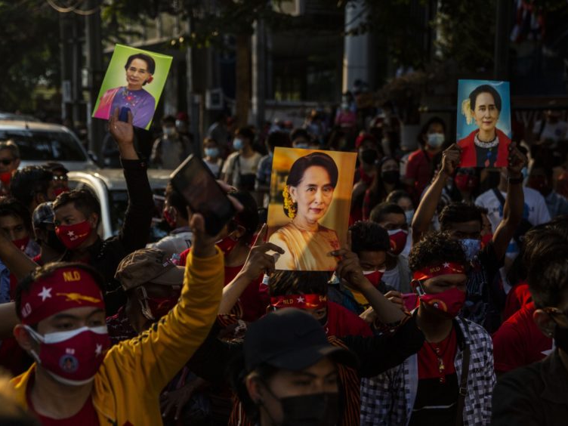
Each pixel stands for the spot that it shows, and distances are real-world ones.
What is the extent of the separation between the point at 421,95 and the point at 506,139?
10.3 metres

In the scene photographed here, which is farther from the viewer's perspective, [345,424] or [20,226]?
[20,226]

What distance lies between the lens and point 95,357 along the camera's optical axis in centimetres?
300

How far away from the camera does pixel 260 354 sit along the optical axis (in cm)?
283

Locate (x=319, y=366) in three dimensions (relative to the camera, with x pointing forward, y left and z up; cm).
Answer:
(284, -11, -48)

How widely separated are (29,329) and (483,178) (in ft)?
23.8

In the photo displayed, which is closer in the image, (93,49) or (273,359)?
(273,359)

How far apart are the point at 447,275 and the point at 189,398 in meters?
1.36

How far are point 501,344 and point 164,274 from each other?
158cm

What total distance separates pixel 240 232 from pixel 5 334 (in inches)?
70.1

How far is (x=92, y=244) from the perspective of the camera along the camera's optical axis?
16.8 ft

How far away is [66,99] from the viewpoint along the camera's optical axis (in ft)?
82.5

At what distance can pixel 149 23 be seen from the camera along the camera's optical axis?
41657mm

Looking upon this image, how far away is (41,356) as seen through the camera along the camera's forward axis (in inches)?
117

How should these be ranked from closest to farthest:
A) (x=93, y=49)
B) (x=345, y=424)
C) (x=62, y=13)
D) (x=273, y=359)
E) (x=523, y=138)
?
(x=273, y=359) → (x=345, y=424) → (x=523, y=138) → (x=93, y=49) → (x=62, y=13)

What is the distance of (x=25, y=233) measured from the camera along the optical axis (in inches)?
237

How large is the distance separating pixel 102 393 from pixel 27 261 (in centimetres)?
117

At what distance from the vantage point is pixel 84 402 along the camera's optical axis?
10.1 ft

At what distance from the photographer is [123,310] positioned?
441cm

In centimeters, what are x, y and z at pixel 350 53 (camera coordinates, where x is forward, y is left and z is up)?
(2806, -207, 494)

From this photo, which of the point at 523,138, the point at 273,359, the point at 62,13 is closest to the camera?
the point at 273,359

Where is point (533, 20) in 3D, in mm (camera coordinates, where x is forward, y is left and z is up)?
(17640, -4861, 3758)

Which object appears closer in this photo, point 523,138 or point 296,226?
point 296,226
